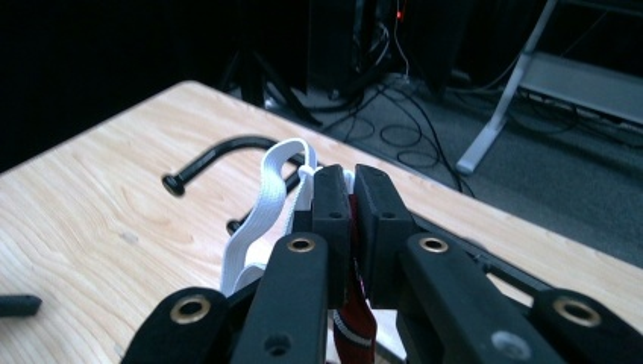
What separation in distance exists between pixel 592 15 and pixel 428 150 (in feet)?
2.631

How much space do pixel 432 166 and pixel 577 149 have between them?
66.7 centimetres

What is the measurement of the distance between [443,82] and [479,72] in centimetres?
42.7

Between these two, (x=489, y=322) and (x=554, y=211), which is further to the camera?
(x=554, y=211)

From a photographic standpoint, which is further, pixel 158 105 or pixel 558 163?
pixel 558 163

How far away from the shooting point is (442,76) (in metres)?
1.435

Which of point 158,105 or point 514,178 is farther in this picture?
point 514,178

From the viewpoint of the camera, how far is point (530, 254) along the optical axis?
346mm

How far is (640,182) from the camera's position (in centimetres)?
129.1

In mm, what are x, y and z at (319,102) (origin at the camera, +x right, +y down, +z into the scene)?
(-9, -402, 1670)

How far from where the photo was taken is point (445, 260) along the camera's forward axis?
0.065 metres

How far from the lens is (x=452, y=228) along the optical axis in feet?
1.217

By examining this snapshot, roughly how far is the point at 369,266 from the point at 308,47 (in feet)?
4.414

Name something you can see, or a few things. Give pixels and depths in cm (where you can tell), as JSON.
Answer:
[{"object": "hook", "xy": [216, 152], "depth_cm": 17.5}, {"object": "strap", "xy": [266, 200]}]

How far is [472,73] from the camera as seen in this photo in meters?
1.755

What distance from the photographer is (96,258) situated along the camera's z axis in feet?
1.138

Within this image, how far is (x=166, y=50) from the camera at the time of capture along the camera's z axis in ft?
4.024

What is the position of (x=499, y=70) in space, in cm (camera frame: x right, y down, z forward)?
(88.9, -55.4, 163.0)
